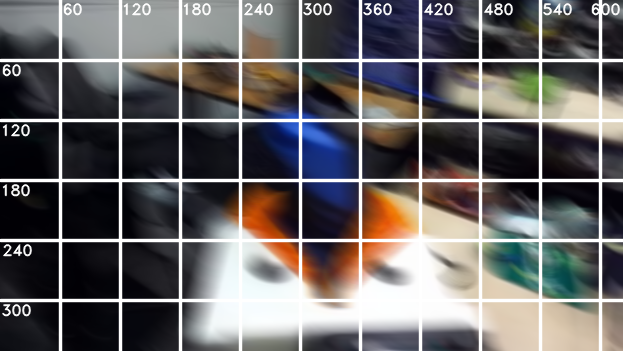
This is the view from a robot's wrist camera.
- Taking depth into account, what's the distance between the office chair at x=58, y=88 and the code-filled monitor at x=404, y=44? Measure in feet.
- approx. 4.6 ft
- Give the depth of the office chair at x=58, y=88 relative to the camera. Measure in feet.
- approx. 4.7 ft
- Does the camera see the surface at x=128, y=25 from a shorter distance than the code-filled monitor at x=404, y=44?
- no
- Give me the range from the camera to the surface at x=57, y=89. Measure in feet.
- approx. 4.7 ft
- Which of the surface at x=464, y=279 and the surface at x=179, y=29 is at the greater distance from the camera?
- the surface at x=179, y=29
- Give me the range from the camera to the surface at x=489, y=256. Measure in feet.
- approx. 2.4 ft
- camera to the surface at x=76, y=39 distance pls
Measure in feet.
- approx. 6.0 ft
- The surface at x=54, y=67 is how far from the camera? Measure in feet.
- approx. 4.9 ft
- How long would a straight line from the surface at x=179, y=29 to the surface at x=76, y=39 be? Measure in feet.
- approx. 2.1 ft
